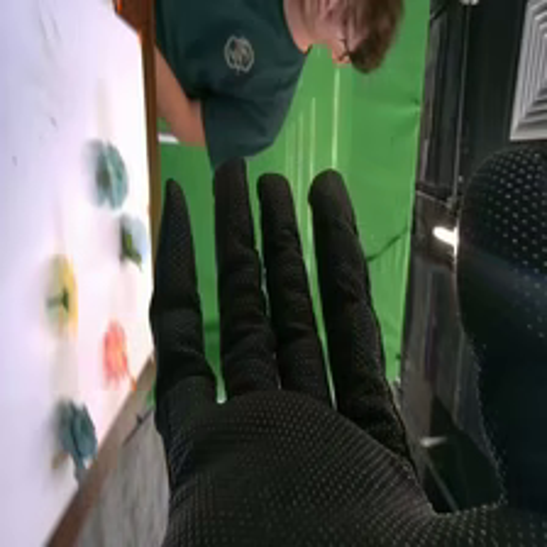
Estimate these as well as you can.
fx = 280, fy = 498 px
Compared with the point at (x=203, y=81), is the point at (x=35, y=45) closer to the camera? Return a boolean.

True

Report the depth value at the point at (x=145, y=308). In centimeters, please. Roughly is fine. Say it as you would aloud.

Forty-five centimetres.

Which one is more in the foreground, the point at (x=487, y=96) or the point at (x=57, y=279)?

The point at (x=57, y=279).

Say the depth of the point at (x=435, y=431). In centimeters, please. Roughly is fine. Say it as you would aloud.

Two hundred forty-eight centimetres.

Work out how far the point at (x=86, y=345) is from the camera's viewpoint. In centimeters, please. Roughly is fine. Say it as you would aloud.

Thirty centimetres.

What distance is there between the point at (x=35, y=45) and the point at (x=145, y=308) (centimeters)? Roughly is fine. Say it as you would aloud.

Twenty-six centimetres.

